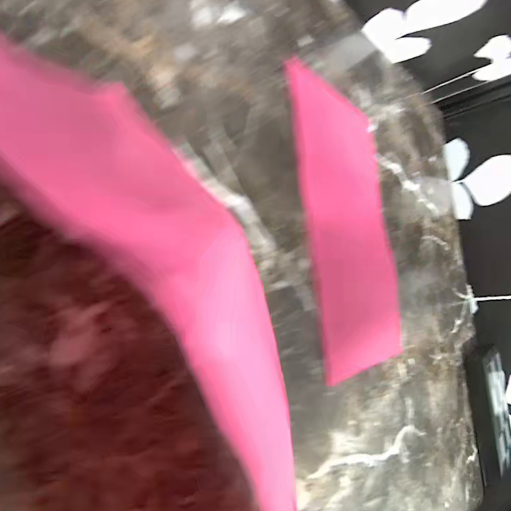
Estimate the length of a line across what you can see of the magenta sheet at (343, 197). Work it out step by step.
True size ≈ 21.2 cm
Edge pixels: (328, 83), (367, 367)
Size in pixels = √((367 − 328)² + (367 − 83)²) = 287 px
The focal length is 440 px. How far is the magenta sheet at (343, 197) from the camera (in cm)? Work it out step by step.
Depth = focal length × true size ÷ size in pixels = 440 × 21.2 ÷ 287 = 32.5 cm
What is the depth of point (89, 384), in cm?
14.8
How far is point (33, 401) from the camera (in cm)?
13.2
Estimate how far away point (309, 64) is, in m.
0.33
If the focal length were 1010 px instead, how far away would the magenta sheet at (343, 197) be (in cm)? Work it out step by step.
Depth = focal length × true size ÷ size in pixels = 1010 × 21.2 ÷ 287 = 74.6 cm
